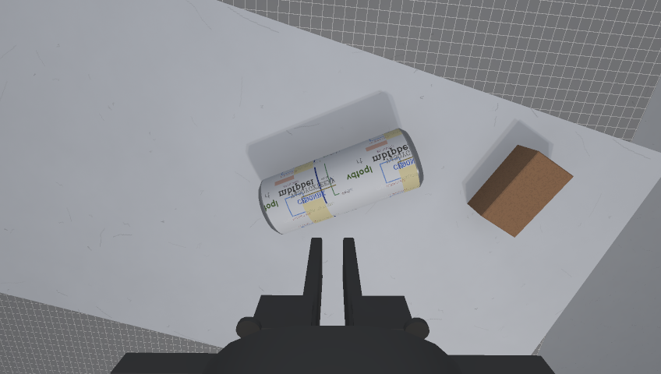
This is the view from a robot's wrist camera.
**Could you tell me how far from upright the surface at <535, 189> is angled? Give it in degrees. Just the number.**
90

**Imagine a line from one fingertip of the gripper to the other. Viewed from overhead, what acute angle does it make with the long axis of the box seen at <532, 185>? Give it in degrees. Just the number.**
58

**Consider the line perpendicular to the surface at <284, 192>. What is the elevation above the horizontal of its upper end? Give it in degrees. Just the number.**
55

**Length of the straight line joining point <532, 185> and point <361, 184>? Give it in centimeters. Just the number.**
15.0

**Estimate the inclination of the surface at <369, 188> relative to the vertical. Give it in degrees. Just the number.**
80

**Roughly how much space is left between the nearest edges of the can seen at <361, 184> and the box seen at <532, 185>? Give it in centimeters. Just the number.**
6.5

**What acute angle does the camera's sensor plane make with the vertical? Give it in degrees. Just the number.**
71

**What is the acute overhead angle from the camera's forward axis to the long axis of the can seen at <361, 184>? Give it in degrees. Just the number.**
65

